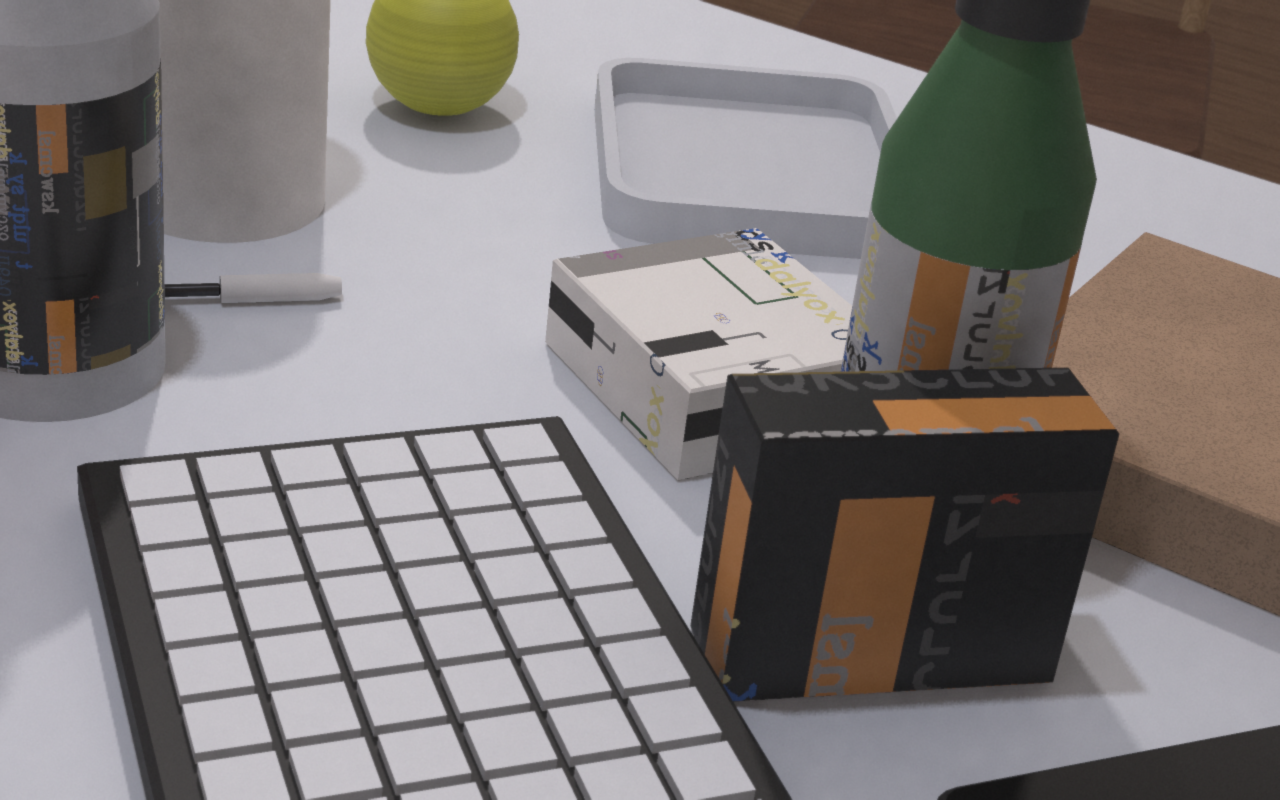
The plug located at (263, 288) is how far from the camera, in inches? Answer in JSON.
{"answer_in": 24.2}

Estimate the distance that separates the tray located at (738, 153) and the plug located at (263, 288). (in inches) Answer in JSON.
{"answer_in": 8.3}

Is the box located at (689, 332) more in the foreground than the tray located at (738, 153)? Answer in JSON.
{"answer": true}

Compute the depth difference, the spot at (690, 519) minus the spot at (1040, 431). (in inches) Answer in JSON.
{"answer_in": 3.4}

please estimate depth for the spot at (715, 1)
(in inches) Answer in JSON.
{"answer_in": 140.4}

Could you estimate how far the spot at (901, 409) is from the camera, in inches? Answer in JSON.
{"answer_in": 18.0}

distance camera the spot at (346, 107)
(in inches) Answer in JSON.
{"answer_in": 29.7}

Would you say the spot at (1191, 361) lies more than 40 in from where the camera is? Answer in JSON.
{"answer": false}

